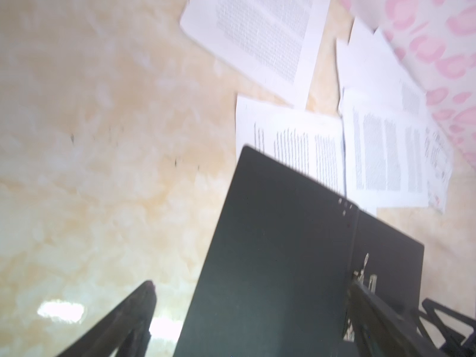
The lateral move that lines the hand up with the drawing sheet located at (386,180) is 11.2 inches right.
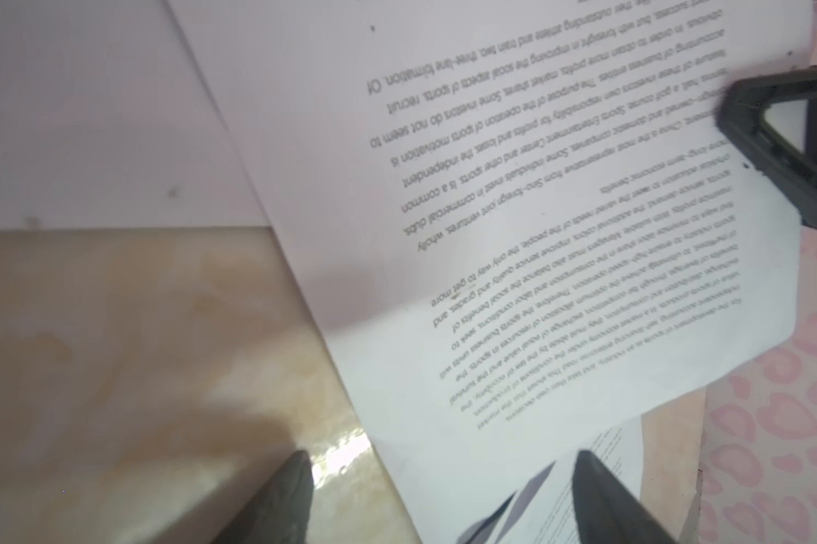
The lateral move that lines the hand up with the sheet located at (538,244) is 1.5 inches right.
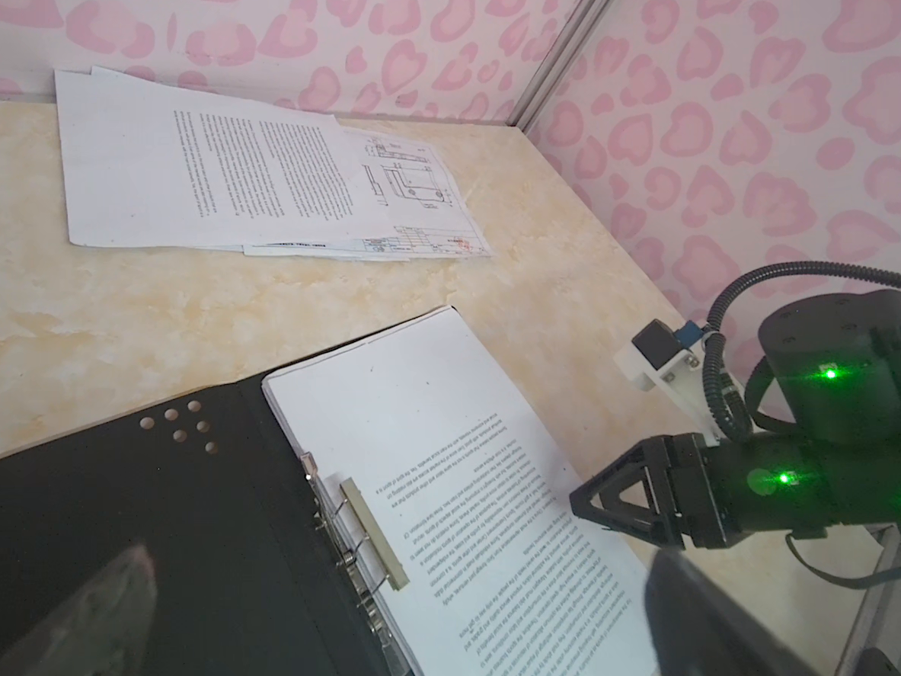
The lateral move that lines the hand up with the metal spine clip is 0.6 inches left.
